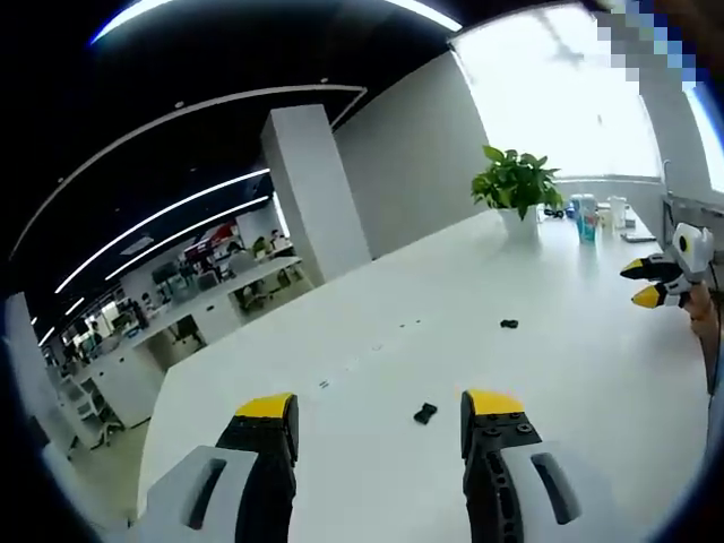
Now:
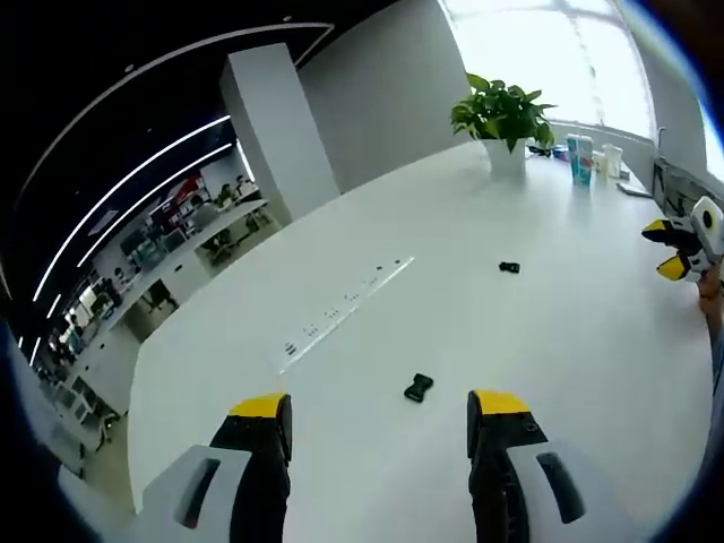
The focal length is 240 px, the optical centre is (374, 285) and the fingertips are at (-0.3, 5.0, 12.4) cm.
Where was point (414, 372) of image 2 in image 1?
[422, 402]
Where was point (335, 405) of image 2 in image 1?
[352, 427]
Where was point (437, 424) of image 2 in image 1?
[437, 441]
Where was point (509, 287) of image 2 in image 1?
[511, 339]
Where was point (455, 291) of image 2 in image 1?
[462, 343]
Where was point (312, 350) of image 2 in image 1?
[334, 386]
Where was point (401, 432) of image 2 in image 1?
[407, 448]
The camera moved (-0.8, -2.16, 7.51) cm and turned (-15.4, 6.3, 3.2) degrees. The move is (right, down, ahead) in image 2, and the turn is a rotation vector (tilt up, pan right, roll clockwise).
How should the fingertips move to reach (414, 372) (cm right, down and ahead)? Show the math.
Same point in image 1: (422, 402)
Lens distortion: too large to triangulate
Depth by eye ≈ 24.4 cm
Right of the camera ≈ 4.4 cm
Down from the camera ≈ 9.5 cm
From the fingertips = (right, down, depth) − fingertips = (4.4, 9.5, 24.4) − (-0.3, 5.0, 12.4) = (4.7, 4.5, 12.0) cm
Is that point where the fingertips would close? no
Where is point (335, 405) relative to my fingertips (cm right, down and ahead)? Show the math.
Same point in image 1: (352, 427)
Lens distortion: too large to triangulate
Depth by eye ≈ 23.8 cm
Right of the camera ≈ -4.3 cm
Down from the camera ≈ 13.2 cm
From the fingertips = (right, down, depth) − fingertips = (-4.3, 13.2, 23.8) − (-0.3, 5.0, 12.4) = (-4.0, 8.2, 11.4) cm
Is that point where the fingertips would close? no
